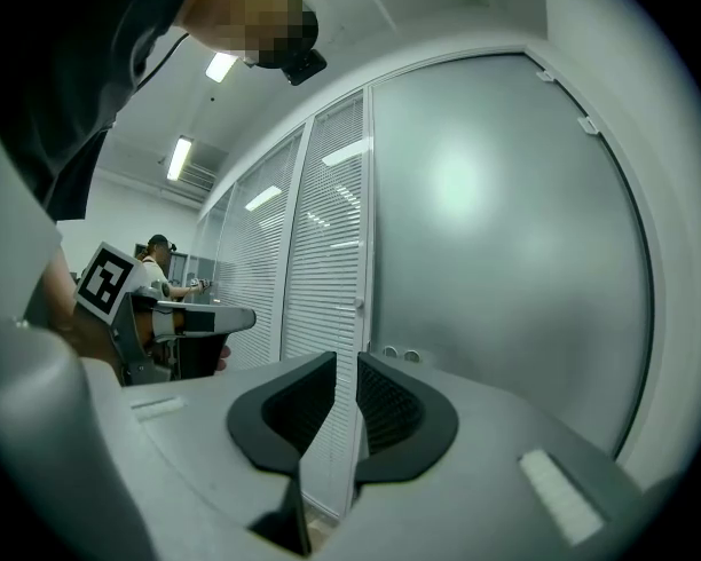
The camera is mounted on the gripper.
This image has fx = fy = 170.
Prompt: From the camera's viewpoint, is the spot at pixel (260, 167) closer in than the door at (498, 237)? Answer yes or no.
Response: No.

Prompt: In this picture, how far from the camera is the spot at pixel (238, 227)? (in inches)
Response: 45.2 inches.

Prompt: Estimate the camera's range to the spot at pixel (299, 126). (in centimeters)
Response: It's 88.6 centimeters away.

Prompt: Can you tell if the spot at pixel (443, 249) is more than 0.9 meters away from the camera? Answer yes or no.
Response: No.

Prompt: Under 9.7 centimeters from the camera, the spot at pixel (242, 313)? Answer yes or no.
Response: No.

